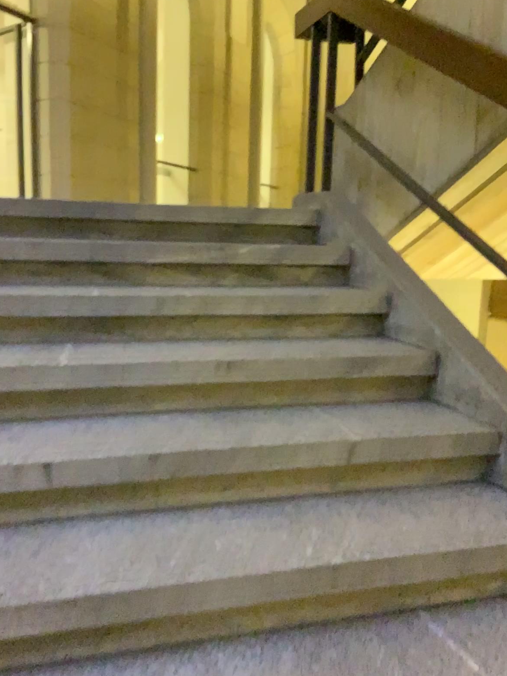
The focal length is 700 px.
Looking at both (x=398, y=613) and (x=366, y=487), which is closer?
(x=398, y=613)

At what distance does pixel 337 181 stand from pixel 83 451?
2169 millimetres

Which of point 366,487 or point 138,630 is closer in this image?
point 138,630

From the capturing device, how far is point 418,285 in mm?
2419

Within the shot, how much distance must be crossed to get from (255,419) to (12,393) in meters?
0.65

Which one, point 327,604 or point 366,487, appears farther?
point 366,487

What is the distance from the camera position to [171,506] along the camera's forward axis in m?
1.62

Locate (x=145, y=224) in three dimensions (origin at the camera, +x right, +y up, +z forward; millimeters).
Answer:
(-451, 474, 2904)

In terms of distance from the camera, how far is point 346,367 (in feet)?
6.75

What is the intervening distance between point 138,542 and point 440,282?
160 cm

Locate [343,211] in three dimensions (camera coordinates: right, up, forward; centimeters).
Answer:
(41, 57, 315)

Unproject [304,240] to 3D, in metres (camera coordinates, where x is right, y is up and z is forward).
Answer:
(0.22, 0.41, 2.94)

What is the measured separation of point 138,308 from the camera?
2.18 m

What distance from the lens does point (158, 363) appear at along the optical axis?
1.90 meters

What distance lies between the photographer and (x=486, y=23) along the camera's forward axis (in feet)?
7.36

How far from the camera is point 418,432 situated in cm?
185

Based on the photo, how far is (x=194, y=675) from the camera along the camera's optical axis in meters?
1.26

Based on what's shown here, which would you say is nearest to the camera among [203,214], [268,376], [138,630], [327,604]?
[138,630]

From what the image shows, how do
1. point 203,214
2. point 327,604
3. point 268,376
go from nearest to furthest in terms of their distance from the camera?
point 327,604 → point 268,376 → point 203,214

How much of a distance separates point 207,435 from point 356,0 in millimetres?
2014

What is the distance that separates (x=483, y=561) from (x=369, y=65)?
240 cm

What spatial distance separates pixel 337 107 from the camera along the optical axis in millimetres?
3372

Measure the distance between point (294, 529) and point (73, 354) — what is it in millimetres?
753
